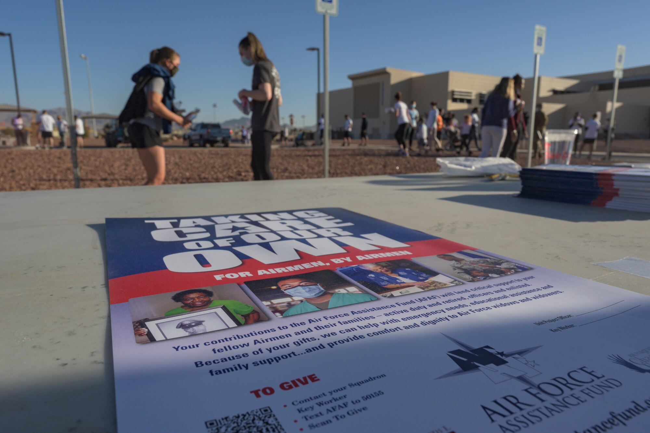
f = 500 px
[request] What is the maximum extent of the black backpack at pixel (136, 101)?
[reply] 0.4 metres.
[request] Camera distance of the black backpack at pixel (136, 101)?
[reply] 4.0 metres.
